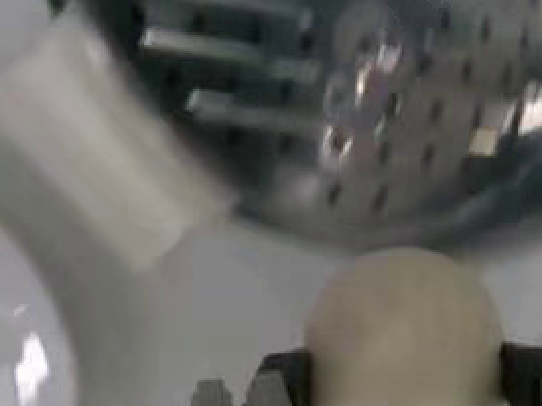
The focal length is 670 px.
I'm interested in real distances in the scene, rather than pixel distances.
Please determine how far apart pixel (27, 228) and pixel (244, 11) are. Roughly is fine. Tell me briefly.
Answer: 208 mm
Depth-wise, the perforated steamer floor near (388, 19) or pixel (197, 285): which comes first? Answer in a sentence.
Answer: The closer one is the perforated steamer floor near (388, 19).
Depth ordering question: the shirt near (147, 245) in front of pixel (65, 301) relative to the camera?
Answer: I'd need a view that shows the shirt, and this one doesn't.
